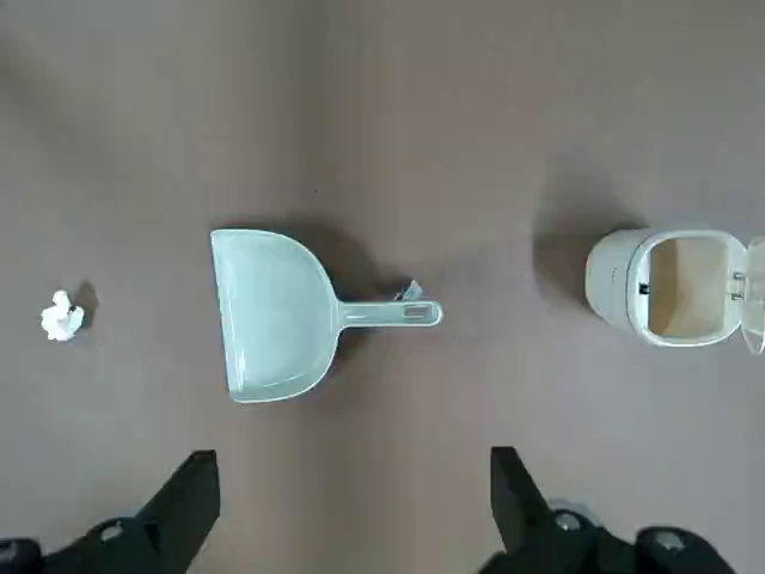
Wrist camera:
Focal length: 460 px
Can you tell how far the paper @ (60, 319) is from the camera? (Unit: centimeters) Approximately 61.5 cm
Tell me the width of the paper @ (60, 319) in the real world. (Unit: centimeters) Approximately 4.8 cm
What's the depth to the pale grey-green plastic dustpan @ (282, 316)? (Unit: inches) Approximately 24.8 in
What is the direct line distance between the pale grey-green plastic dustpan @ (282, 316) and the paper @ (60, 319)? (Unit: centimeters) Approximately 29.6 cm
